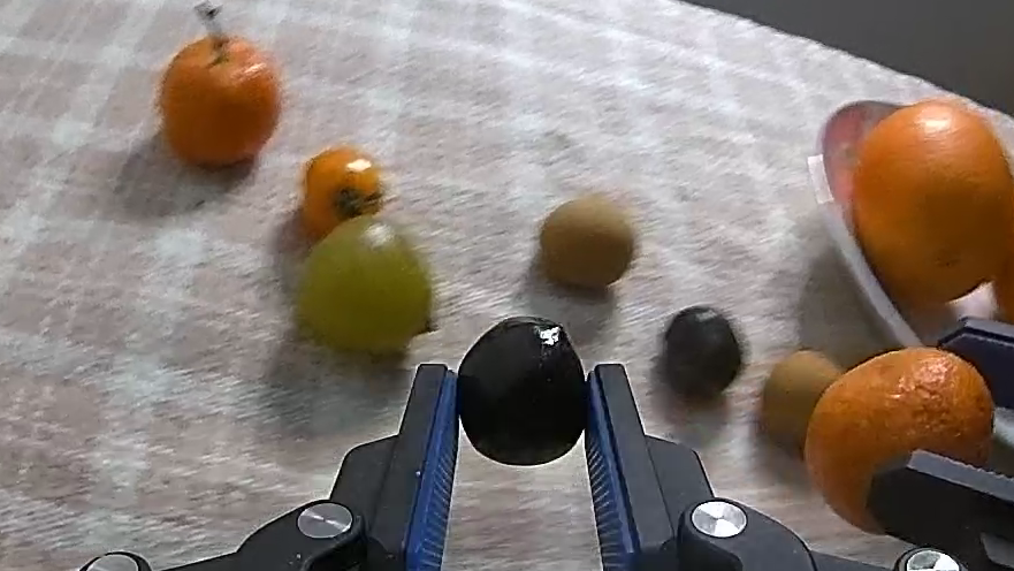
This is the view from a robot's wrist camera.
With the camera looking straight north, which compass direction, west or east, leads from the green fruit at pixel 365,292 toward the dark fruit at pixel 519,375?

East.

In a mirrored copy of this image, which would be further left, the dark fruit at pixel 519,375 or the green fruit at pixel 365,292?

The dark fruit.

